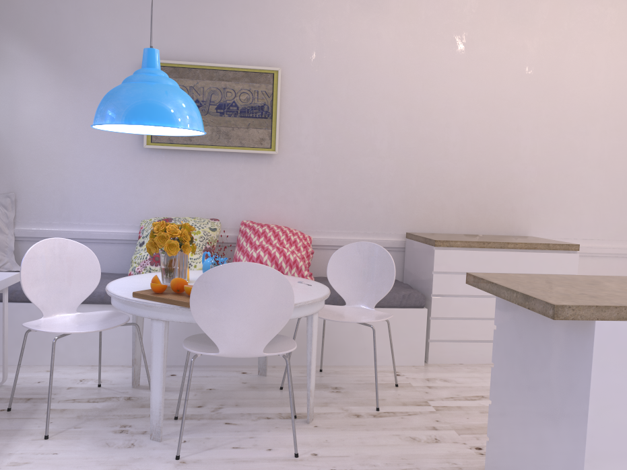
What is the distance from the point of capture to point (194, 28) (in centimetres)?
433

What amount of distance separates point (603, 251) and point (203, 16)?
144 inches

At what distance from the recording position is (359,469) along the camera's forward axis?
8.12 feet

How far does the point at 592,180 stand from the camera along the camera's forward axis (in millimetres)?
4869

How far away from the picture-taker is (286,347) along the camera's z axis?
2.64m

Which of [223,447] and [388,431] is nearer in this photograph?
[223,447]

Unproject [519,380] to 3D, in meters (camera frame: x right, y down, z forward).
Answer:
(0.76, 0.54, 2.21)

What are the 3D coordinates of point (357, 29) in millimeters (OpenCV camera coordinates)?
(329, -1546, 4496)

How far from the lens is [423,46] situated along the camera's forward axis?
458 centimetres

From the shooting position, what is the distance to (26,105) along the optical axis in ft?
13.8

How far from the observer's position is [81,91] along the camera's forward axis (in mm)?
4249

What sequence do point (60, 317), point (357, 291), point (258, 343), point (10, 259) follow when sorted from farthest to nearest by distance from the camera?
point (10, 259), point (357, 291), point (60, 317), point (258, 343)

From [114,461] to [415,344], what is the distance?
7.07ft

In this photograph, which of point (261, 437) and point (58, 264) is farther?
point (58, 264)

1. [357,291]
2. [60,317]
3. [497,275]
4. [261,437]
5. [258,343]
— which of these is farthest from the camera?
[357,291]

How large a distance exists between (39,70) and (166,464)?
3053 millimetres

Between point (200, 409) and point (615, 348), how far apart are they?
2018 mm

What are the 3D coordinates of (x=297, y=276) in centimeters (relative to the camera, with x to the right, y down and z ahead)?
(-11, 28, 407)

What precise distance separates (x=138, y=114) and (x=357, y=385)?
197 cm

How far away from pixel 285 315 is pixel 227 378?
1214 mm

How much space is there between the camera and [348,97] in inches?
178

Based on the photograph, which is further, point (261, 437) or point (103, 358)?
point (103, 358)

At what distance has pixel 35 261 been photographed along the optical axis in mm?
2966
